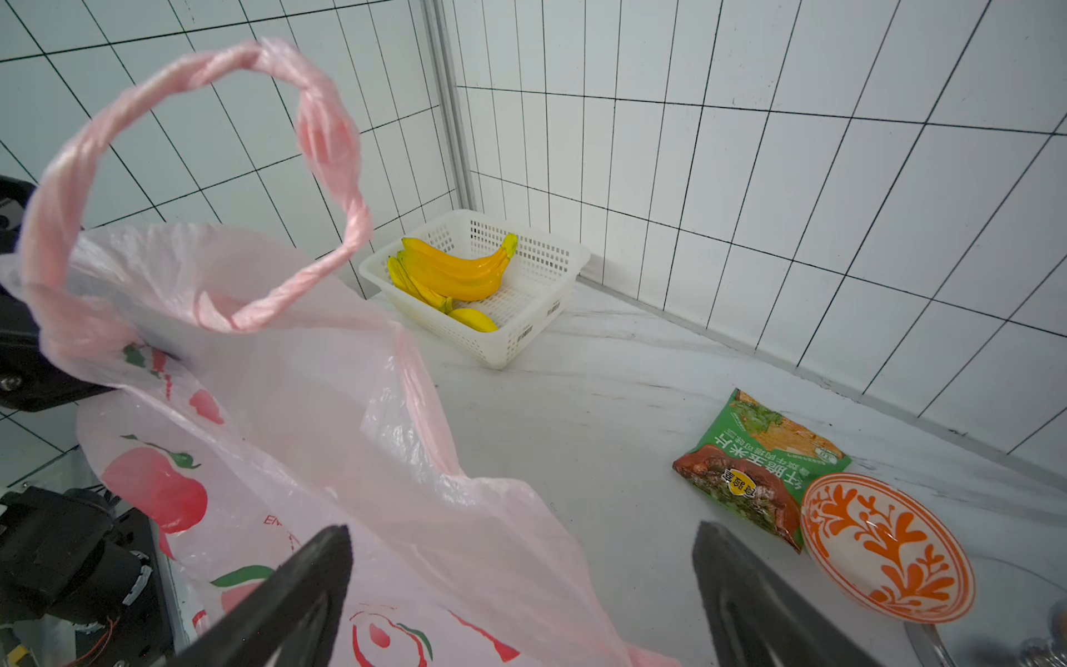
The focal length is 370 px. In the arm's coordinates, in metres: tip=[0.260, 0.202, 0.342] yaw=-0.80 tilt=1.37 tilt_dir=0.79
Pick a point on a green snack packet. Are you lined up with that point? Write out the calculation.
Green snack packet: at (757, 459)
Spot straight below the gripper: below the picture
Offset right in the picture ≈ 0.244 m
Offset up in the picture ≈ 0.202 m
Picture right, in the arm's axes = (cos(yaw), sin(yaw)) = (cos(-0.80), sin(-0.80)) = (0.697, -0.717)
Picture up, in the arm's axes = (-sin(yaw), cos(yaw)) = (0.717, 0.697)
Move = offset right * picture right + offset up * picture up = 0.244 * (0.697, -0.717) + 0.202 * (0.717, 0.697) = (0.315, -0.034) m
Goal = tip + move = (0.260, 0.202) + (0.315, -0.034) = (0.575, 0.168) m
Length of the move = sqrt(0.315^2 + (-0.034)^2) = 0.317 m
Lined up (within 0.02 m)? 0.317 >= 0.02, so no
